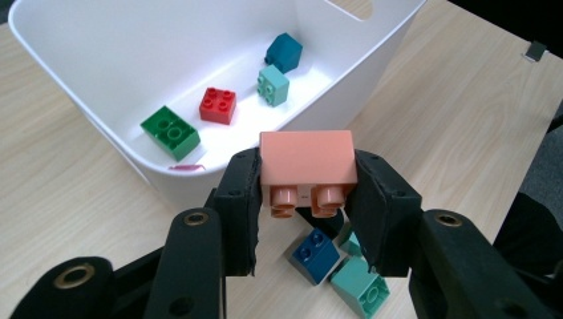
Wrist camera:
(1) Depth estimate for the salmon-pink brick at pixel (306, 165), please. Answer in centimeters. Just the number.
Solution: 8.4
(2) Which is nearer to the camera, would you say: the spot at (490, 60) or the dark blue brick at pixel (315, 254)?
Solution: dark blue brick at pixel (315, 254)
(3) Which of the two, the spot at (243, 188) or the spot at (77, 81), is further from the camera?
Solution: spot at (77, 81)
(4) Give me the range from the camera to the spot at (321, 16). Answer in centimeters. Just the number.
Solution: 31.8
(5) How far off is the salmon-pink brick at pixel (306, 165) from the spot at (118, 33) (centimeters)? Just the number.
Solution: 23.2
